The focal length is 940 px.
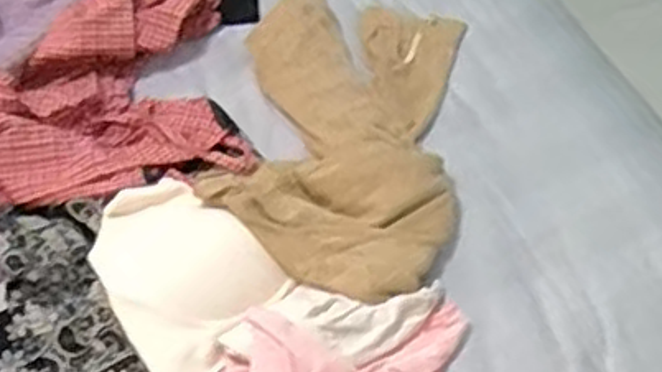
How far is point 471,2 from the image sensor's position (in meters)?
1.14

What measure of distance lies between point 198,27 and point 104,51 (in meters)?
0.11

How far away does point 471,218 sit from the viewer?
92.4 cm

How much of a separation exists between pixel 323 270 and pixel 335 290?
24 mm

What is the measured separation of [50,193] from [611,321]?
547 millimetres

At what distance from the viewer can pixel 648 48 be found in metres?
1.88

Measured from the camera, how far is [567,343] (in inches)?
33.26

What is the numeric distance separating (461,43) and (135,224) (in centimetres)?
44.1

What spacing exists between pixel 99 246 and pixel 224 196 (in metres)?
0.13

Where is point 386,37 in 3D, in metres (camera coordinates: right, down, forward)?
(0.064, -0.173, 1.075)

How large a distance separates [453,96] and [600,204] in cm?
20.1

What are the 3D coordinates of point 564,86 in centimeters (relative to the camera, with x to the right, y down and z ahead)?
(26.2, -11.2, 104.6)

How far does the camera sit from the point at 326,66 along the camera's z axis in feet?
3.32

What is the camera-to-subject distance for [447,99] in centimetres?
101.9

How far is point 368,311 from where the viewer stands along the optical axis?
2.700ft

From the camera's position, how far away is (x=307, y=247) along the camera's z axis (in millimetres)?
855

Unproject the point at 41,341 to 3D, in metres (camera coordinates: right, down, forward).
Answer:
(-0.252, 0.135, 0.830)

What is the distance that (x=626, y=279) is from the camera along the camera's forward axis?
2.883 ft
